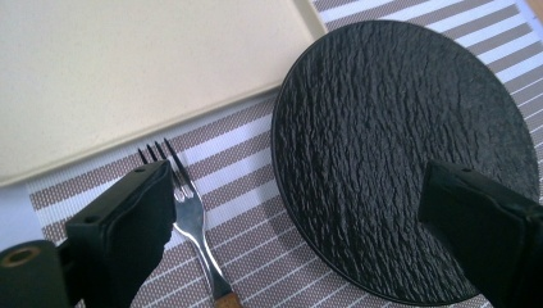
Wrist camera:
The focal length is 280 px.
the fork at (192, 222) distance from viewpoint: 0.182 meters
est. distance the black plate at (397, 154) to the fork at (192, 222): 0.157 meters
depth reading for the spot at pixel (219, 245): 0.183 meters
depth to the black plate at (397, 154): 0.212 meters
